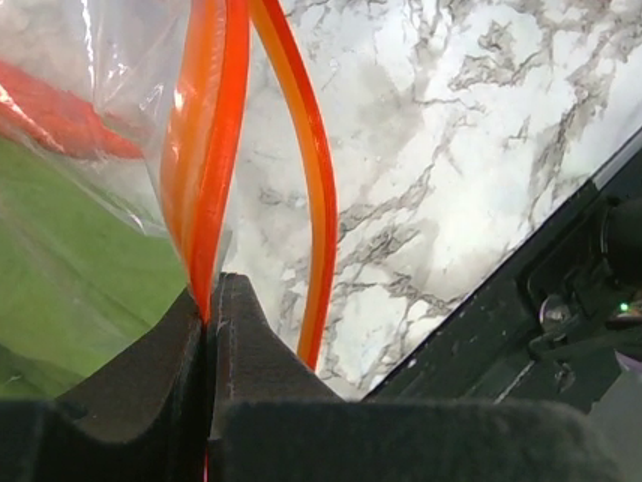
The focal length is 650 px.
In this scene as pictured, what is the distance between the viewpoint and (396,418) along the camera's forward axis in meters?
0.034

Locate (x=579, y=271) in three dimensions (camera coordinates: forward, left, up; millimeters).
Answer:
(461, -172, -19)

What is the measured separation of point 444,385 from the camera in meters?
0.400

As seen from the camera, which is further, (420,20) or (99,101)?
(420,20)

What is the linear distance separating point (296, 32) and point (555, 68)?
214 millimetres

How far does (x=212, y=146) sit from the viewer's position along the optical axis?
0.119 m

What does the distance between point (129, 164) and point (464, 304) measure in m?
0.234

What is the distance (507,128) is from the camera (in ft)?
1.431

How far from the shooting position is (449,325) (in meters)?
0.403

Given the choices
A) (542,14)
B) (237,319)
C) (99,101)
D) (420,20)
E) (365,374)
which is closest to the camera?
(237,319)

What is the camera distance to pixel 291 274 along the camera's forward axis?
340 millimetres

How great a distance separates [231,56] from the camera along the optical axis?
126mm

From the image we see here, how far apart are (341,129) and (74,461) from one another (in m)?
0.331

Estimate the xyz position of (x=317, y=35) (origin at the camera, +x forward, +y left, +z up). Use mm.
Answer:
(350, 3, 112)

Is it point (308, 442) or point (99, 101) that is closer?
point (308, 442)

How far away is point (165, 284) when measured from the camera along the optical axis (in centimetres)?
23.9

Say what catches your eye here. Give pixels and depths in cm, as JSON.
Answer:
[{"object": "green leaf", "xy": [11, 244], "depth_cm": 21.9}, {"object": "orange zip strip", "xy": [221, 63], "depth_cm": 12.5}]

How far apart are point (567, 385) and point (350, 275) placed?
192mm
